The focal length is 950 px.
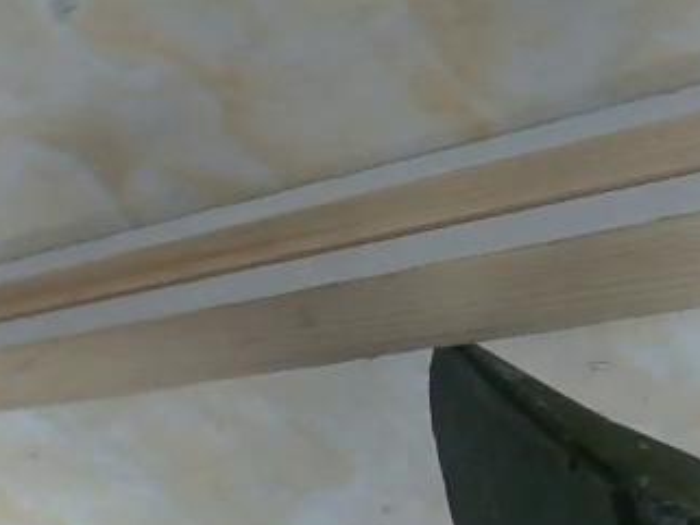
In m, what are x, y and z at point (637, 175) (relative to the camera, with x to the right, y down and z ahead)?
(0.039, -0.012, 0.140)

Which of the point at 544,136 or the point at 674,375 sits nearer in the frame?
the point at 544,136

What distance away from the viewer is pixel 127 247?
0.16 metres

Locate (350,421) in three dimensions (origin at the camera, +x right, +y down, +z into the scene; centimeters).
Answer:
(-0.1, 3.0, 18.2)

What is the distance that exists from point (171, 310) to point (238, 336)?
1.3cm

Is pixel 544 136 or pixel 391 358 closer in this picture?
pixel 544 136

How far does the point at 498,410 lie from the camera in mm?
125

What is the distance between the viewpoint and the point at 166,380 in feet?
0.59

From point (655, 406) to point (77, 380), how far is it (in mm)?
104

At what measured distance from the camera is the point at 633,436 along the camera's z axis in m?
0.11

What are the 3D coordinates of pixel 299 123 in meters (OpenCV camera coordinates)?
(-0.008, -0.021, 0.142)

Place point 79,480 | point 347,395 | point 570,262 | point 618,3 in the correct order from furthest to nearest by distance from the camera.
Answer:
point 79,480 > point 347,395 > point 570,262 > point 618,3

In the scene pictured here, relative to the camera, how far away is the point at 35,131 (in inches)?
5.95

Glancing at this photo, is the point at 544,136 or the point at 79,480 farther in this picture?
the point at 79,480

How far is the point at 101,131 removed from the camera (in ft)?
0.49

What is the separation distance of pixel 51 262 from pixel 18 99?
3.5 cm

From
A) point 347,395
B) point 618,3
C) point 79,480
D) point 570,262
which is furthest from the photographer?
point 79,480

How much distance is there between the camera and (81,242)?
165mm

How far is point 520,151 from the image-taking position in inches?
5.52

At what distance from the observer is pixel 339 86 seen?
0.14 m

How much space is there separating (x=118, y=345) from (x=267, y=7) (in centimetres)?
7.5

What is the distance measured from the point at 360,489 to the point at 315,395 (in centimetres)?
2.7

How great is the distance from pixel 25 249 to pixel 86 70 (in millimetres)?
43
